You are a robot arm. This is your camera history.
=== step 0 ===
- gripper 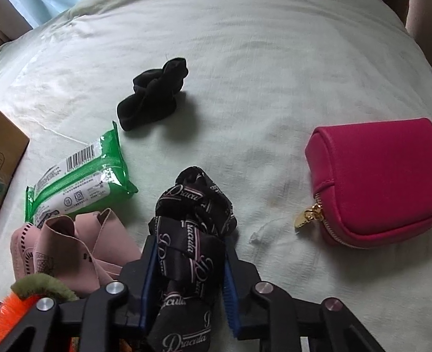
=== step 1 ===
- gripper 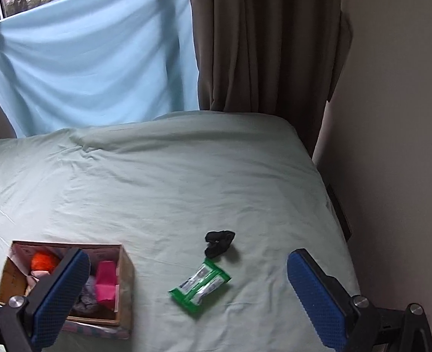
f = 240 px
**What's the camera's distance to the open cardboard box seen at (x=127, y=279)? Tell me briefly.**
0.42m or so.

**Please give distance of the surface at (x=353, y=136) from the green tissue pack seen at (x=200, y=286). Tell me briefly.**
About 0.70m apart.

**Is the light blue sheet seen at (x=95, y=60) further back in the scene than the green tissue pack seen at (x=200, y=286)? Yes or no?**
Yes

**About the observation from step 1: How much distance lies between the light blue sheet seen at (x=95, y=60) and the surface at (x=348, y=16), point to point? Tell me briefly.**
About 1.06m, straight-line.

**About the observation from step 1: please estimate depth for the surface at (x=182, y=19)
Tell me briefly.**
Depth: 0.82m.

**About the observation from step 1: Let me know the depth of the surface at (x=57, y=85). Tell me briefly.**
Close to 0.93m.

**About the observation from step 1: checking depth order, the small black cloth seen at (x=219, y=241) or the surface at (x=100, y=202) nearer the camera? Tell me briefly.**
The small black cloth seen at (x=219, y=241), I think.

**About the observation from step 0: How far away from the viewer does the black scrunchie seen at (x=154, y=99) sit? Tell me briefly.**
I'd estimate 0.18m.

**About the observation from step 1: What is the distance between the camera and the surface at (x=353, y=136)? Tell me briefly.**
Roughly 0.72m.

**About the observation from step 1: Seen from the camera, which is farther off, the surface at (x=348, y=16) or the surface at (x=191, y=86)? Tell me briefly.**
The surface at (x=191, y=86).

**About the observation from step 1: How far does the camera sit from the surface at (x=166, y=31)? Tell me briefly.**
I'd estimate 0.84m.

